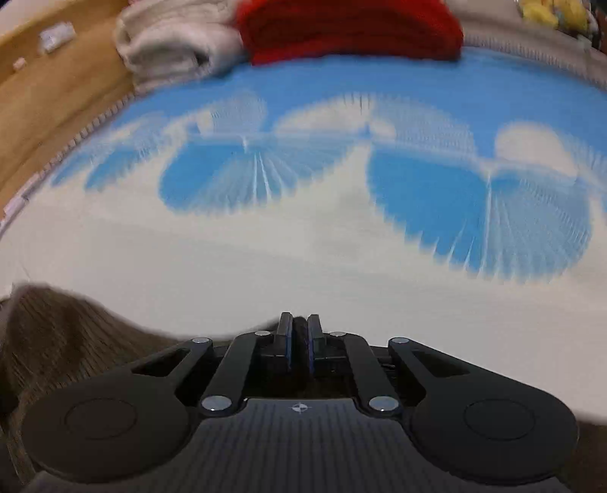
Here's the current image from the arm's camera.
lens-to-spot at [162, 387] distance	5.9cm
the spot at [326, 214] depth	25.8cm
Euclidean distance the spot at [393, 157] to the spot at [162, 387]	30.8cm
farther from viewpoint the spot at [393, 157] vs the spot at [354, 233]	the spot at [393, 157]
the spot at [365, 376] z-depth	6.8cm
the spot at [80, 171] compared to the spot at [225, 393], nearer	the spot at [225, 393]
